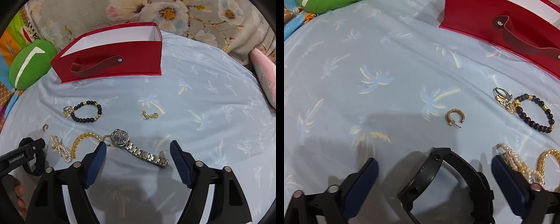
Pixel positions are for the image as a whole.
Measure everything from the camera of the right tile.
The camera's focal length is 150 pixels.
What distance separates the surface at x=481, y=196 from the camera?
Roughly 92 millimetres.
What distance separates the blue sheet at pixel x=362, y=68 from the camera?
Roughly 174 millimetres.
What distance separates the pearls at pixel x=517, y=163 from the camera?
Roughly 109 millimetres.
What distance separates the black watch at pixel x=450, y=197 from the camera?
Roughly 107 millimetres.
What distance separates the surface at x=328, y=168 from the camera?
Roughly 113 millimetres.
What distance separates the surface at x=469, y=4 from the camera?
Roughly 174 millimetres.
